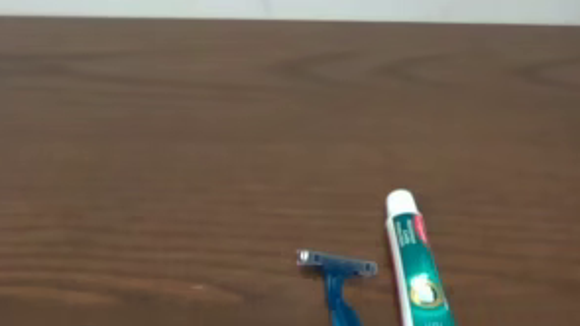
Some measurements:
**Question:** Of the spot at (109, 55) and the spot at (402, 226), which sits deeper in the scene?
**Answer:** spot at (109, 55)

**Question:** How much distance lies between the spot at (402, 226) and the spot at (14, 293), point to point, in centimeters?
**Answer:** 19.6

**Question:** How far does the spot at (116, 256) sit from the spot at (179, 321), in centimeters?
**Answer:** 6.0

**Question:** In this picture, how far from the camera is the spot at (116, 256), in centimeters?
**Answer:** 36.0

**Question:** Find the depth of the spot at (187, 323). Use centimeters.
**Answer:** 32.0

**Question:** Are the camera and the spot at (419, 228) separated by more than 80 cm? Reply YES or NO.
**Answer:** NO

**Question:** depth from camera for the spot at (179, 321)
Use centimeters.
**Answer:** 32.2

